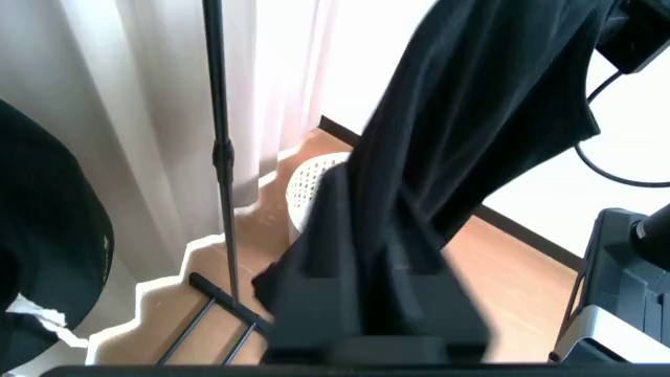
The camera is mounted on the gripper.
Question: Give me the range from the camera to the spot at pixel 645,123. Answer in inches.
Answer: around 42.1 inches

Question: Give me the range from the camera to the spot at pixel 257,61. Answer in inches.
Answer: around 32.4 inches

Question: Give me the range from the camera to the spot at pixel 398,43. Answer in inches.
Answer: around 53.5 inches

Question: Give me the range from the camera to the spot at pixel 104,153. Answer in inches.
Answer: around 24.7 inches

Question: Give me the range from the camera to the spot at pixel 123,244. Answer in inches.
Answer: around 34.7 inches

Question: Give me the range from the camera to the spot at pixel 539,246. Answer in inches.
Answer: around 62.0 inches

